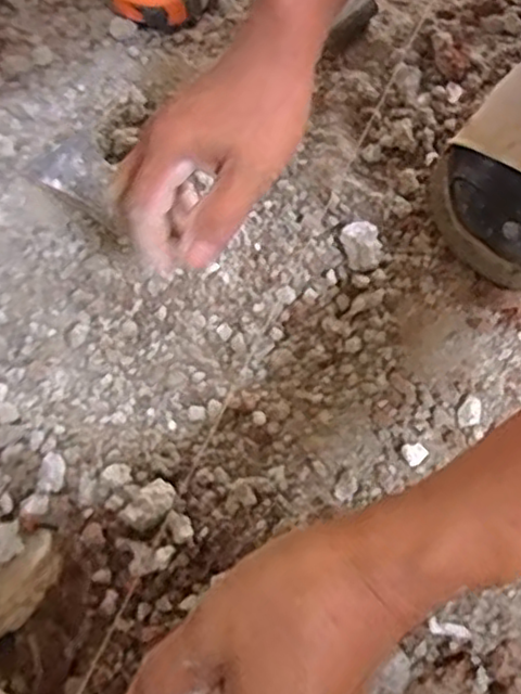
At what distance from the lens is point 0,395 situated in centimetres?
42.9

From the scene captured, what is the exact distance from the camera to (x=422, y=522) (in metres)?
0.260

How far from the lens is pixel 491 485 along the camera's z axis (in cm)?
25.2

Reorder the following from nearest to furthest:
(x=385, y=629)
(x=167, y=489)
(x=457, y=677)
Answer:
1. (x=385, y=629)
2. (x=457, y=677)
3. (x=167, y=489)

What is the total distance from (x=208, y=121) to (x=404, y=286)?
170 millimetres

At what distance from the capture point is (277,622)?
10.57 inches

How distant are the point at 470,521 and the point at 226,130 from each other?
20.2 cm

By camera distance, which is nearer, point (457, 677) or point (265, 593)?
point (265, 593)

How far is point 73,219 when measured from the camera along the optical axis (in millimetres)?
474

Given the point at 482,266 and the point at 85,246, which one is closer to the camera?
the point at 482,266

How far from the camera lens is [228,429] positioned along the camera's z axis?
0.417 m

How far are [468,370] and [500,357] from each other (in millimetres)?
22

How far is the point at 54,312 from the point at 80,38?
247 mm

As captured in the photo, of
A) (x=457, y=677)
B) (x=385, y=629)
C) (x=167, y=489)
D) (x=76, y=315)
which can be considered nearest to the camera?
(x=385, y=629)

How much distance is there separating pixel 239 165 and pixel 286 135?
2.9 cm

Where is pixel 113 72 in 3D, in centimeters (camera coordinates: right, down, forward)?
(-11.3, -21.4, 53.5)

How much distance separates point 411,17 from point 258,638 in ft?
1.541

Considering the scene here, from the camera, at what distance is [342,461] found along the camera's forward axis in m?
0.403

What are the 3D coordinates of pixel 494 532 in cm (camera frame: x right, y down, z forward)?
(7.9, 6.0, 24.8)

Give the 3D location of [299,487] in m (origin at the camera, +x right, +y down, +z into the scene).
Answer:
(0.022, 0.070, 0.399)

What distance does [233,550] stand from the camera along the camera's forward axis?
1.281ft

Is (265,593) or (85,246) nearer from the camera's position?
(265,593)

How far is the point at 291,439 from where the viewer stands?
0.410m
